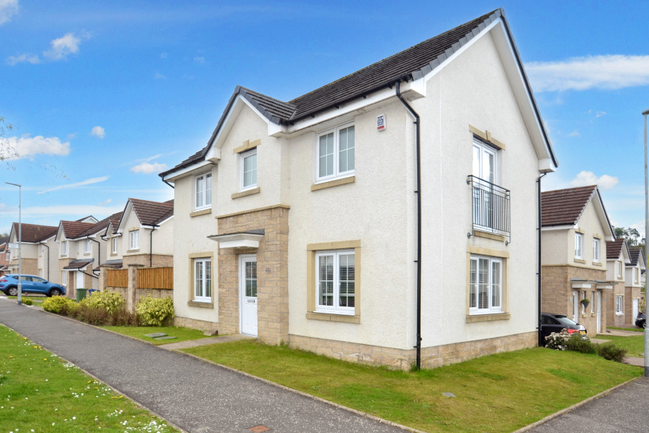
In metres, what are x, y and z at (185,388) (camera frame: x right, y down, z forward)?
(-2.46, 3.05, 8.89)

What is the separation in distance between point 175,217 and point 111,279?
6.83m

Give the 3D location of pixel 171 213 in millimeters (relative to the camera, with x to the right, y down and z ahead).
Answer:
(-9482, -176, 30830)

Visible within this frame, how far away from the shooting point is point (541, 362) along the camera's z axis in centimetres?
1249

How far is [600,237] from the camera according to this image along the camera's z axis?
87.5 feet

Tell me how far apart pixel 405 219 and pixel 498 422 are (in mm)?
4160

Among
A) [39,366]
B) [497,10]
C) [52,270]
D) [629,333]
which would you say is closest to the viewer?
[39,366]

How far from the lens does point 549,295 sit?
2296cm

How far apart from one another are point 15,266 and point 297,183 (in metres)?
61.9

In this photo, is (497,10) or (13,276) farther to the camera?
(13,276)

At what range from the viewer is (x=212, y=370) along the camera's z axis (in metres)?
10.4

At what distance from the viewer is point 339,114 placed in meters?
11.3

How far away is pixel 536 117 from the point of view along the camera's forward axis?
14.8m

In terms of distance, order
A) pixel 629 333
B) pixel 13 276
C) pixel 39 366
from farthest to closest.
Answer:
pixel 13 276 → pixel 629 333 → pixel 39 366

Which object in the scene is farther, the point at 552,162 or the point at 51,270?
the point at 51,270

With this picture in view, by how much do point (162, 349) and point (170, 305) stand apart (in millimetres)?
5627

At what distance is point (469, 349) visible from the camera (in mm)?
11743

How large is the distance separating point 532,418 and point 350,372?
3545 millimetres

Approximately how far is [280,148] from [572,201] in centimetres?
1700

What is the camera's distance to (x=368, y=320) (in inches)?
423

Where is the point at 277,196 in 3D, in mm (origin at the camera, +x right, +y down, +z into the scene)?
(-1227, -525, 12945)

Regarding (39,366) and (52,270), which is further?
(52,270)

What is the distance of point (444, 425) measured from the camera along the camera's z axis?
717 cm
